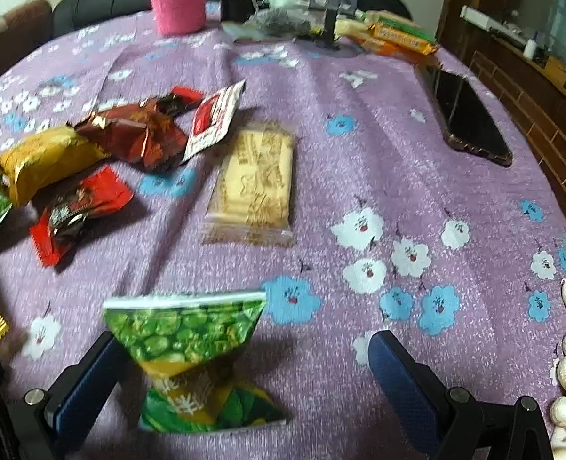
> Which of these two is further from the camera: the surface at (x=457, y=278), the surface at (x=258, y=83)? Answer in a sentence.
The surface at (x=258, y=83) sits farther back.
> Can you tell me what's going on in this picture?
A table is covered with a purple cloth printed with white and blue flowers. Several small, brightly wrapped packets are scattered over it, along with a dark phone and some things further back. The dark tips of a gripper reach in from the bottom edge.
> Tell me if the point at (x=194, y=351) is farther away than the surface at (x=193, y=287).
No.
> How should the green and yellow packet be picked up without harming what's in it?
Grip it gently by its sides and avoid squeezing hard, since the wrapper looks soft and the contents could get crushed.
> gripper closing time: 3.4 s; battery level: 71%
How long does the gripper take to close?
The gripper takes 3.4 s to close.
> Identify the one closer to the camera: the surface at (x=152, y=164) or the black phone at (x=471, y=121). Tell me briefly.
The surface at (x=152, y=164), it seems.
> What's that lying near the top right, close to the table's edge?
A dark phone
